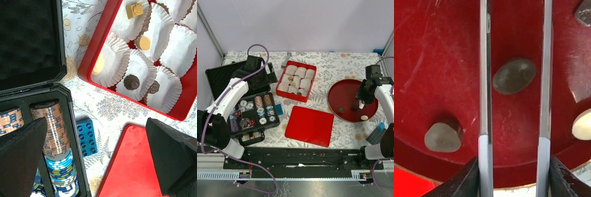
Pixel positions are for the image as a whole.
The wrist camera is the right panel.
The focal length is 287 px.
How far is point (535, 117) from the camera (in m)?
0.265
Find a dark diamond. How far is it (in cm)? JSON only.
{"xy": [588, 10], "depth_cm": 21.4}
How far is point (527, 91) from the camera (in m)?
0.254
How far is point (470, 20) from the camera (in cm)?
23.1
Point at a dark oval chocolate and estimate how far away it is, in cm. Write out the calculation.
Location: (514, 76)
Edge pixels: (498, 92), (530, 60)
Apparent size = sqrt((530 - 498)^2 + (92 - 60)^2) = 45 px
True size: about 3.7 cm
Distance = focal length * true size / apparent size = 287 * 3.7 / 45 = 23.6 cm
